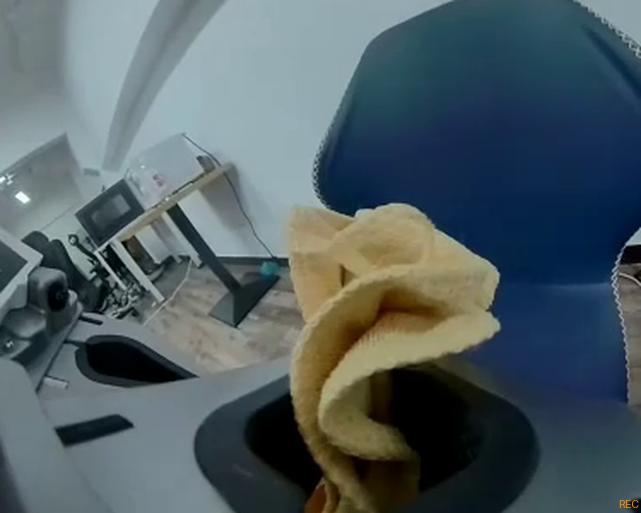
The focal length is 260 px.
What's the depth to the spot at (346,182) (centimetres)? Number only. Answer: 36.4
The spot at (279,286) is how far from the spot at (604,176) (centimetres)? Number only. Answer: 143.0
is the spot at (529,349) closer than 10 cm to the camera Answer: No
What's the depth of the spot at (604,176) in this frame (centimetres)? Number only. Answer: 14.8
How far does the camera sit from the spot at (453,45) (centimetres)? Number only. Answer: 19.9
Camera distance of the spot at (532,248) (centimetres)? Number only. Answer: 25.7
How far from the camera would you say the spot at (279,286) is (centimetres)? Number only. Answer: 146.8
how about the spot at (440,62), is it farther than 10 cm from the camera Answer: Yes
